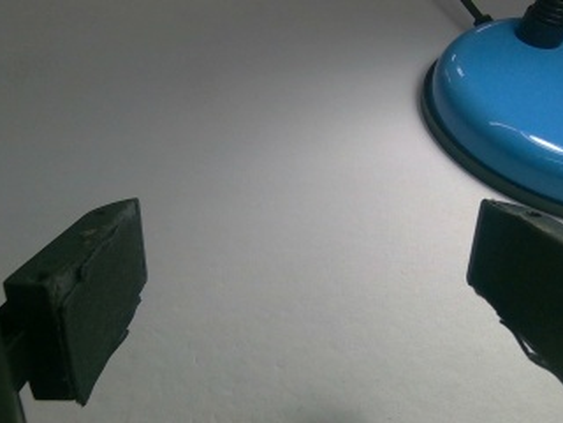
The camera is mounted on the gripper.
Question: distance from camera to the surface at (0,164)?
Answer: 17.7cm

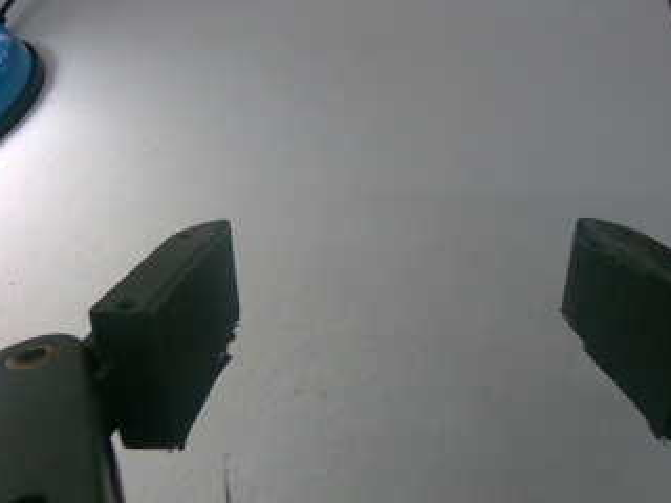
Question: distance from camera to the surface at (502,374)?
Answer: 13.4cm

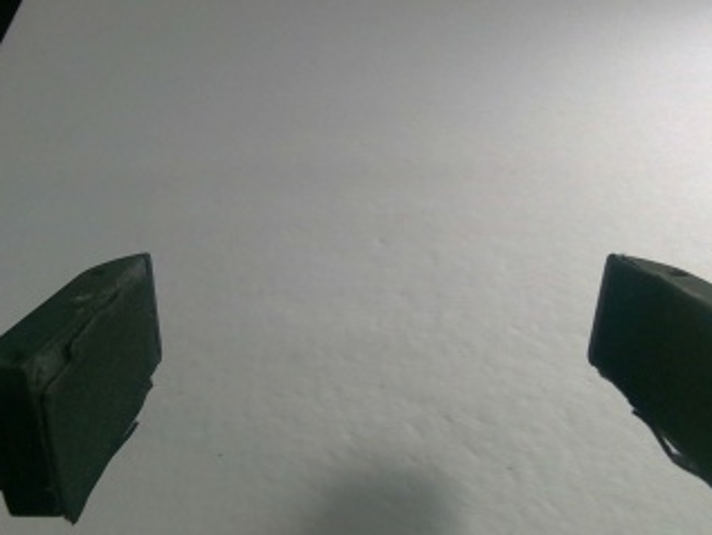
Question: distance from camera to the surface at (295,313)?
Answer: 14.1cm

